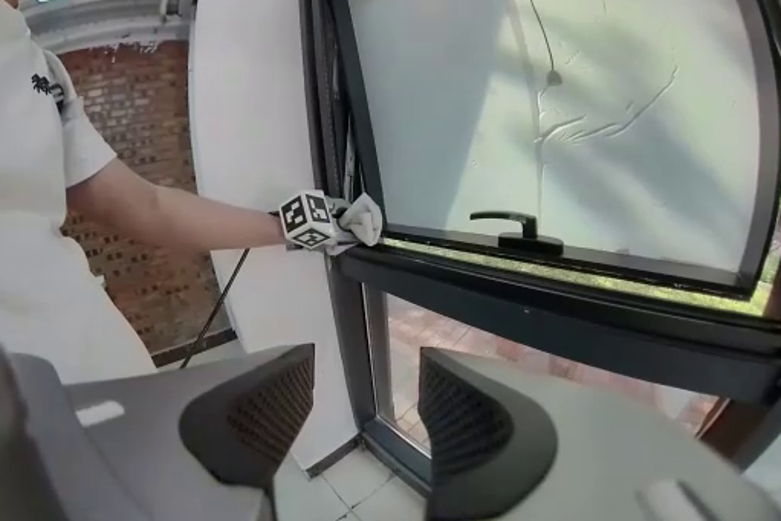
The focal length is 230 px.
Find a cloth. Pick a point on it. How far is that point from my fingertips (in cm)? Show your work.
Where the fingertips would meet: at (356, 344), depth ≈ 10.7 cm
Cloth: at (359, 219), depth ≈ 46.3 cm
Forward = object depth - fingertip depth = 46.3 - 10.7 = 35.6 cm
Right of the fingertips ≈ -1.5 cm
Down from the fingertips ≈ -8.6 cm
Total distance = sqrt(forward^2 + right^2 + down^2) = sqrt(35.6^2 + (-1.5)^2 + (-8.6)^2) = 36.7 cm
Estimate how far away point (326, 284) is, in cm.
59.0
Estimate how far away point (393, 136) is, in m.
0.508
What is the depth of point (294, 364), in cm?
9.1
